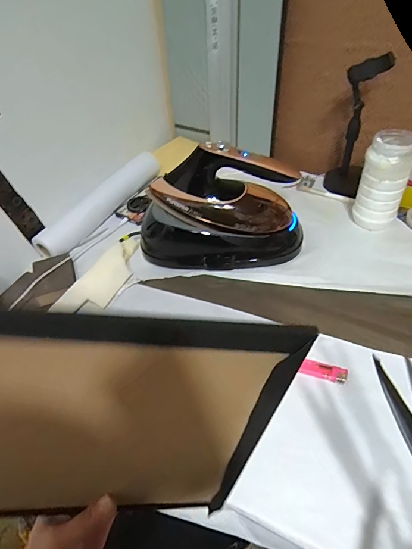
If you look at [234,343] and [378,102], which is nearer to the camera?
[234,343]

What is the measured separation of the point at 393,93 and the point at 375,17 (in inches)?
5.60

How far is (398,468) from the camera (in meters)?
0.397

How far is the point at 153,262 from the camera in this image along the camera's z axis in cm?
67.2

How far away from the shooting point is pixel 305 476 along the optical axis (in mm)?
401

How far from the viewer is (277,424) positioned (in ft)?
1.428

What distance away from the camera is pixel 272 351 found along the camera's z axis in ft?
0.701

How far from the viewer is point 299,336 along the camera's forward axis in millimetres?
210

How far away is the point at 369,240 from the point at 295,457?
427 mm

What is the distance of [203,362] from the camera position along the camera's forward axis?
21.0cm

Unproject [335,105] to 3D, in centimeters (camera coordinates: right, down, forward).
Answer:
(28.6, -37.3, 76.6)

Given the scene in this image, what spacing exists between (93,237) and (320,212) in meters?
0.484

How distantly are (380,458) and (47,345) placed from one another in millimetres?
402

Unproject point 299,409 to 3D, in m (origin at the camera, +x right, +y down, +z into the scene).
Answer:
(0.119, 0.172, 0.444)

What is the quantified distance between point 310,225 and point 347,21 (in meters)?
0.390

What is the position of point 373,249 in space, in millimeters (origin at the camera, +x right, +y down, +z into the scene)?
(310, -47, 644)

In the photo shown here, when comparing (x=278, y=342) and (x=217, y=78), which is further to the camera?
(x=217, y=78)

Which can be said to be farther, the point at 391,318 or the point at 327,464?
the point at 391,318

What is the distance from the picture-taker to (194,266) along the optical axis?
637 millimetres

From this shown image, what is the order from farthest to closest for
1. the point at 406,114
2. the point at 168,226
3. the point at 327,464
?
the point at 406,114 → the point at 168,226 → the point at 327,464

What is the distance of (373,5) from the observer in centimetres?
63.2

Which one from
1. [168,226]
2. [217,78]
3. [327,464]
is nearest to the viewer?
[327,464]

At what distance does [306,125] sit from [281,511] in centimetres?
76.8
